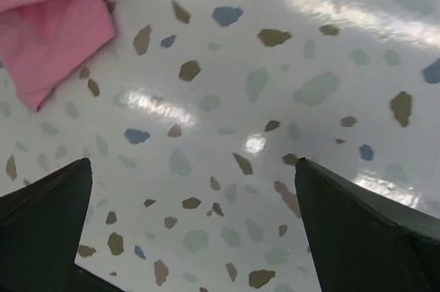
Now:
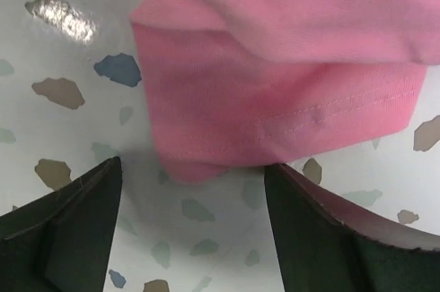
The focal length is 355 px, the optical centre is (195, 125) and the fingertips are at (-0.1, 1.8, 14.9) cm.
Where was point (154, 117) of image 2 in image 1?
[13, 79]
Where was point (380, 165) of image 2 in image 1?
[125, 70]
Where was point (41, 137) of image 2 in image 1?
out of view
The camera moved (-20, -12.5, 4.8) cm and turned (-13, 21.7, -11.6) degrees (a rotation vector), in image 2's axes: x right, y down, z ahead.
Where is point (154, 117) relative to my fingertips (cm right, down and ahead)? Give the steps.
In image 1: (13, 79)
Lens distortion: small
Without the rotation = (13, 79) rotated by (13, -21.7, 11.6) degrees = (-209, -113)
Shift in x = -209 - 154 = -363 px
Pixels from centre = -209 - 195 = -404 px
Depth = (focal length · move right - pixels from centre · move ahead) / shift = (355 · (-20) - (-404) · 4.8) / (-363) = (-7100 - (-1939.2)) / (-363) = -5160.8 / (-363) = 14.2 cm
Right of the camera = (x - centre x) · depth / focal length = (154 - 195) · 14.2 / 355 = -1.6 cm
Down from the camera = (y - centre y) · depth / focal length = (117 - 125) · 14.2 / 355 = -0.3 cm
Offset = (right, down, depth) - fingertips = (-1.6, -0.3, 14.2) - (-0.1, 1.8, 14.9) = (-1.5, -2.1, -0.7) cm
Is that point where the fingertips would close? no
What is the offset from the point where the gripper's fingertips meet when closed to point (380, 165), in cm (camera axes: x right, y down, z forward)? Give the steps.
In image 1: (125, 70)
Lens distortion: small
Without the rotation = (125, 70) rotated by (13, -21.7, 11.6) degrees = (-20, -67)
Shift in x = -20 - 380 = -400 px
Pixels from centre = -20 - 195 = -215 px
Depth = (focal length · move right - pixels from centre · move ahead) / shift = (355 · (-20) - (-215) · 4.8) / (-400) = (-7100 - (-1032)) / (-400) = -6068 / (-400) = 15.2 cm
Right of the camera = (x - centre x) · depth / focal length = (380 - 195) · 15.2 / 355 = 7.9 cm
Down from the camera = (y - centre y) · depth / focal length = (165 - 125) · 15.2 / 355 = 1.7 cm
Offset = (right, down, depth) - fingertips = (7.9, 1.7, 15.2) - (-0.1, 1.8, 14.9) = (8.0, -0.1, 0.3) cm
Is that point where the fingertips would close? no
